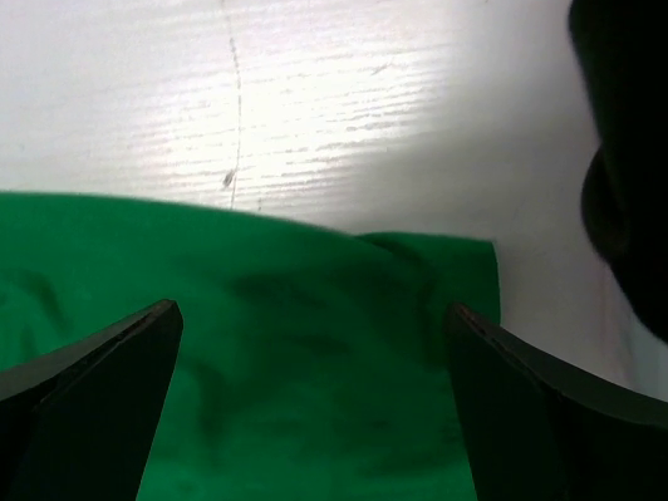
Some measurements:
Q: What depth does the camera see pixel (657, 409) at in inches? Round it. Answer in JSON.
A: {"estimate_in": 3}
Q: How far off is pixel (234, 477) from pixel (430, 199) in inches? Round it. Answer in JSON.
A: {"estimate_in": 6}
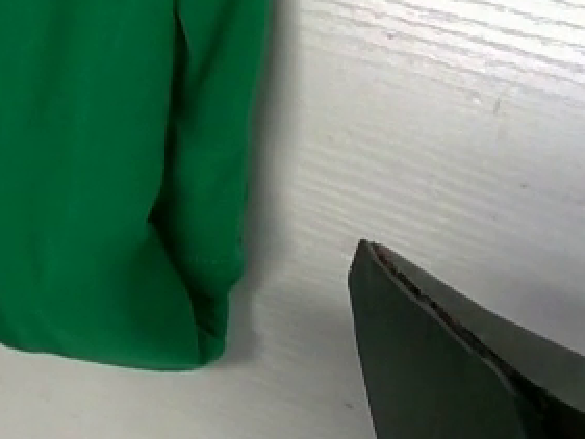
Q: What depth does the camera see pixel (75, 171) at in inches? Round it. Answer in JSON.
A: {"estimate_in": 10}
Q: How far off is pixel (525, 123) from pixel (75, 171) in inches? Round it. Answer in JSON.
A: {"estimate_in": 5}
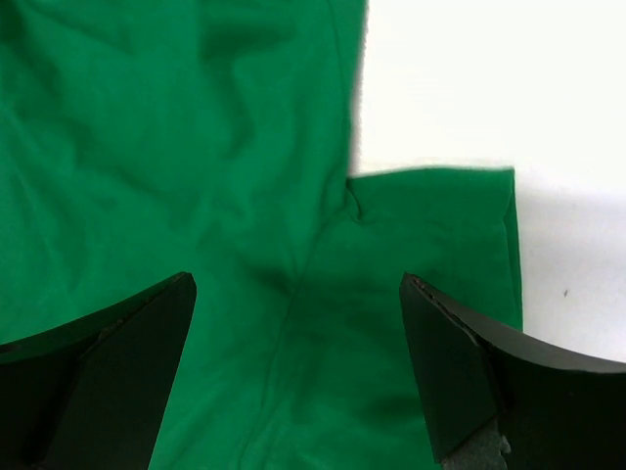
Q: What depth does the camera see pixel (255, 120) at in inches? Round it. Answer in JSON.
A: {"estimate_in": 7}
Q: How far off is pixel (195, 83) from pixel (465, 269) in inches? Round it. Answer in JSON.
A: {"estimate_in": 6}
